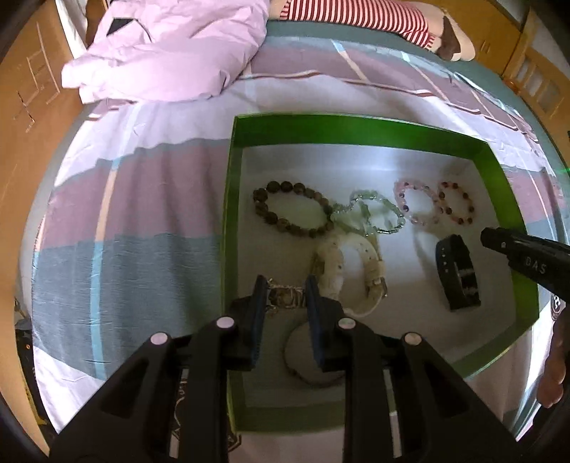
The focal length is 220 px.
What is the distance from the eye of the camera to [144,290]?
16.3 cm

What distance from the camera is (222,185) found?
20.5 cm

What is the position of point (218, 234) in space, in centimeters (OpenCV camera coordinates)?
(-5.8, 0.6, 18.5)

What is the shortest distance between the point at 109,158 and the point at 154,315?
9.07 inches

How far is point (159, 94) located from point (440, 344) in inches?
17.39

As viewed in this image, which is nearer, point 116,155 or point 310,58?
point 116,155

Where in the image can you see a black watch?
[459, 272]

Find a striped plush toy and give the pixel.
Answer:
(360, 16)

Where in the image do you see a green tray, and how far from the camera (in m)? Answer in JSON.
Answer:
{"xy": [231, 199], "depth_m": 0.130}

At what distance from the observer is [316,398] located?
0.133 meters

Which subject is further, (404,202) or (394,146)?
(404,202)

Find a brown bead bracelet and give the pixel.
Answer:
[290,209]

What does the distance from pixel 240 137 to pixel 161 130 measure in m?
0.165

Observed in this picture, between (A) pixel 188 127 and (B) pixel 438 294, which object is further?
(A) pixel 188 127

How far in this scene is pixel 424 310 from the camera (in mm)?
159

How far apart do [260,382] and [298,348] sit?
0.042m

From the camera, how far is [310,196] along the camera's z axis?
0.197m

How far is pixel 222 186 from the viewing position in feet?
0.671

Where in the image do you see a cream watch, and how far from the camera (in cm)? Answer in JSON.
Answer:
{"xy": [351, 274], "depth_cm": 17.1}

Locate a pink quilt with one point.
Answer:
(171, 53)

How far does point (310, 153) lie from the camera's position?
0.610ft

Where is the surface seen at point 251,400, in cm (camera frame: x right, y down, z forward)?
(-2.6, 13.7, 13.1)

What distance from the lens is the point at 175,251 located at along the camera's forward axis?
0.584 feet
